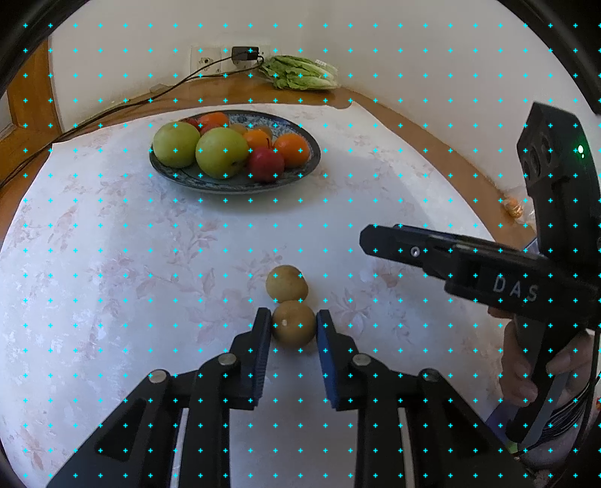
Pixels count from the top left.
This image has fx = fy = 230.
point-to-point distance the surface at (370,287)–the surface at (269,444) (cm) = 12.4
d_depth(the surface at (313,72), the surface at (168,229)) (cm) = 27.1
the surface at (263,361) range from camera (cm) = 9.2
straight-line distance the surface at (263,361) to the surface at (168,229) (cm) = 12.2
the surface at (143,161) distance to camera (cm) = 19.4
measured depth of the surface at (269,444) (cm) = 9.3
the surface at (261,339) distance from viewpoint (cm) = 9.7
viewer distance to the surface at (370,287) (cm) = 16.2
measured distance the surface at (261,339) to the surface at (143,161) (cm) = 22.3
